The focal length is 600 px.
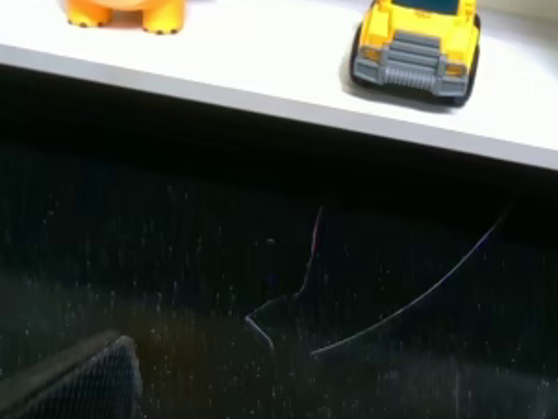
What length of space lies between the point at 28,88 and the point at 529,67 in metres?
0.361

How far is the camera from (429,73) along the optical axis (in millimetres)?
277

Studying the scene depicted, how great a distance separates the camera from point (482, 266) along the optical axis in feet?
1.124

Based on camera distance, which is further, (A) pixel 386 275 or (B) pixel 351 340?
(A) pixel 386 275

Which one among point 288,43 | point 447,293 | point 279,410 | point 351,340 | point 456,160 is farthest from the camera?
point 456,160

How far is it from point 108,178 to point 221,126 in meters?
0.093

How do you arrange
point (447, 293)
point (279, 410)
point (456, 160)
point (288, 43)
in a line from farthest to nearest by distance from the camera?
1. point (456, 160)
2. point (288, 43)
3. point (447, 293)
4. point (279, 410)

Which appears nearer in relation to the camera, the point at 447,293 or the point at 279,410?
the point at 279,410

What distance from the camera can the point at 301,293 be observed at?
1.053 feet

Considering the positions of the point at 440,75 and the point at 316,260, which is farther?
the point at 316,260

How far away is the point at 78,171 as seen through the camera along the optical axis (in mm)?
401

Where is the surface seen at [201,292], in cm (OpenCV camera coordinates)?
(-3.8, 4.2, 32.1)

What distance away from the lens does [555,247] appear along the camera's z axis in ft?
1.173

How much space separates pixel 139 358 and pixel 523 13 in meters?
0.348

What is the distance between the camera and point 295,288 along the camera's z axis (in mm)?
324

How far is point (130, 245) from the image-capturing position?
0.348 metres

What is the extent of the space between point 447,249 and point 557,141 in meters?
0.100

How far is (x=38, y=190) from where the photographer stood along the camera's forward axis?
15.17 inches

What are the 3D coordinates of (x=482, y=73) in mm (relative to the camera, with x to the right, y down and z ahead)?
(120, -80, 336)

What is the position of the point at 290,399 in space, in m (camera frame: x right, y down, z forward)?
(0.006, 0.083, 0.269)

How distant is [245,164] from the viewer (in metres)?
0.415

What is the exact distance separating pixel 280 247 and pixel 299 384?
9.4cm

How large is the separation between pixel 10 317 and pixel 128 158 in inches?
5.54
